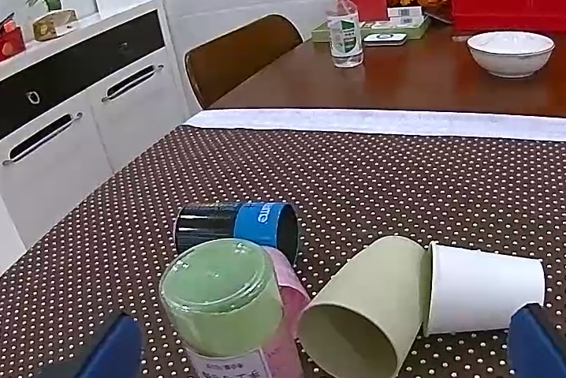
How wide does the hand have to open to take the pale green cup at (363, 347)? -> approximately 72 mm
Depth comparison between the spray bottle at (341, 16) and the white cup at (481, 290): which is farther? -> the spray bottle
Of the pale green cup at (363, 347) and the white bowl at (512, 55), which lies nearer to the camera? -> the pale green cup
